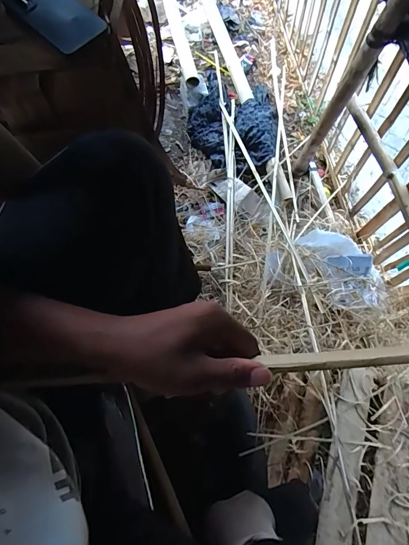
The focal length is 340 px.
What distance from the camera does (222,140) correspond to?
144.4 centimetres

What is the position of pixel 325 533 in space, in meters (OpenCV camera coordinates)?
(0.257, 0.523, 0.815)

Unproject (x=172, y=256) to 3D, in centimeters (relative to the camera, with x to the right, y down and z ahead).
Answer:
(-4.6, -3.2, 51.5)

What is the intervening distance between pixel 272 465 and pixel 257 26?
83.39 inches

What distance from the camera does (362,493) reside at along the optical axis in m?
0.84

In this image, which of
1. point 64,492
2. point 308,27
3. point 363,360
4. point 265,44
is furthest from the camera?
point 265,44

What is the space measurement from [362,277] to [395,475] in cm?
56.9

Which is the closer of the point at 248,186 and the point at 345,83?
the point at 345,83

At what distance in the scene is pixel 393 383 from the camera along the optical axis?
2.960 ft

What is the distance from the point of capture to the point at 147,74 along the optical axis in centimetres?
81.1

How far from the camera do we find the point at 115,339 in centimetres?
29.2

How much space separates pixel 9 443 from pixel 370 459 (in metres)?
0.82

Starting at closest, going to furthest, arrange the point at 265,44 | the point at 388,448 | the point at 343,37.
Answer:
1. the point at 388,448
2. the point at 343,37
3. the point at 265,44

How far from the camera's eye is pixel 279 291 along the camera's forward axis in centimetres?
122.8

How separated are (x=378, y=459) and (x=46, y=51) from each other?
104.2 cm

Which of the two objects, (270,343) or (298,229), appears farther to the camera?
(298,229)

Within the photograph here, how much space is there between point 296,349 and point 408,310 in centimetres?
40.0

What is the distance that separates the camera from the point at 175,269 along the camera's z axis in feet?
1.72

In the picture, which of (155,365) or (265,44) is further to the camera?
(265,44)

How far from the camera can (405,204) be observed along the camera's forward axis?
0.93m

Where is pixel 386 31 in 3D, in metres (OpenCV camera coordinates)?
(0.439, -0.581, 0.704)

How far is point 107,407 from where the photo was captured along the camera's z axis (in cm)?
62.3

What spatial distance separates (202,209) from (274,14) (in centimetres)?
145.1
